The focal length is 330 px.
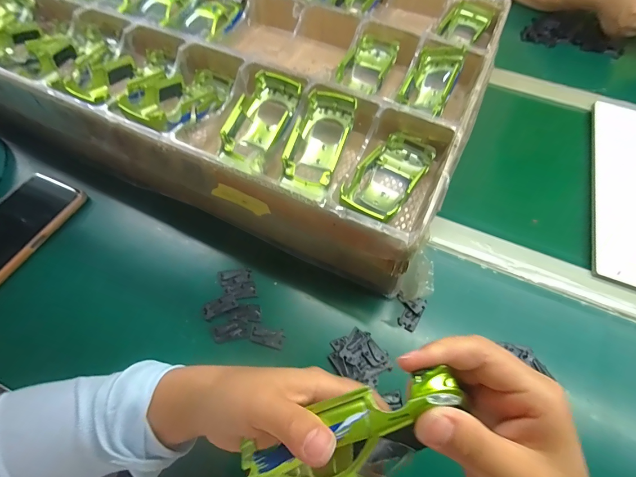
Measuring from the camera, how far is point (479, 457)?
0.139 metres

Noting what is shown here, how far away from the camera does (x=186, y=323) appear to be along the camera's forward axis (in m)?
0.325

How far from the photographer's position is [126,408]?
0.694 feet

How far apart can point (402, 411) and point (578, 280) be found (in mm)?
320

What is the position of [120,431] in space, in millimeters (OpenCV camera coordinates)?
(-126, 123, 210)

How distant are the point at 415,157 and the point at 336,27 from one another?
0.237 metres

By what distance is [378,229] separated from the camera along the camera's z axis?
0.264m

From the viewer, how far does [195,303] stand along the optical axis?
13.13 inches

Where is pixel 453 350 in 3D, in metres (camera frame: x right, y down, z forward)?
(0.063, 0.052, 0.154)

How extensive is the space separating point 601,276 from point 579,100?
31.0cm

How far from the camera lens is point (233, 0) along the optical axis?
0.476m

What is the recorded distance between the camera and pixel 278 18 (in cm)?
49.2

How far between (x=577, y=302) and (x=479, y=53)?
307 mm

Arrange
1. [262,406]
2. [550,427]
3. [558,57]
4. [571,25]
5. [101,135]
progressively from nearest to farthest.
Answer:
[550,427] → [262,406] → [101,135] → [571,25] → [558,57]

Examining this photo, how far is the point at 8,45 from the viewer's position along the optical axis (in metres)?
0.408

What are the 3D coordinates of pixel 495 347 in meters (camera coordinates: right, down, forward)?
(0.084, 0.052, 0.156)

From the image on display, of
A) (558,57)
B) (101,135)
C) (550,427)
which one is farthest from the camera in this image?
(558,57)

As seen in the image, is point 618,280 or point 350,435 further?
point 618,280

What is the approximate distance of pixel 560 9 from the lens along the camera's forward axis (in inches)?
24.25

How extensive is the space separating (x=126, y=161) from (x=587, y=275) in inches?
20.39

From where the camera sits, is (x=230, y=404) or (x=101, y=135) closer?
(x=230, y=404)

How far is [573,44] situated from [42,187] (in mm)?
882

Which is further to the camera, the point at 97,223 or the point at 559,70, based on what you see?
the point at 559,70
